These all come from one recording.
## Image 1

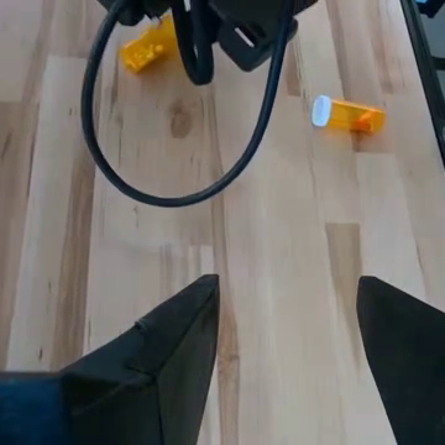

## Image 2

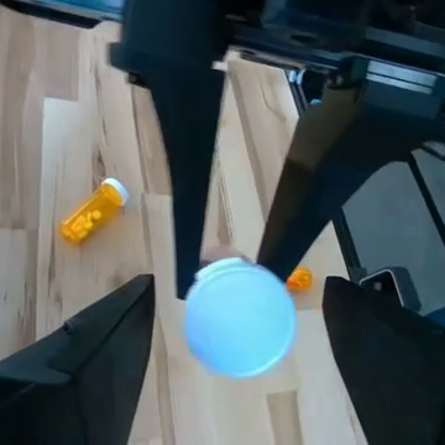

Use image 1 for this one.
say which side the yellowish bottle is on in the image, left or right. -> Right
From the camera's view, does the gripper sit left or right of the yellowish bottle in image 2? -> Right
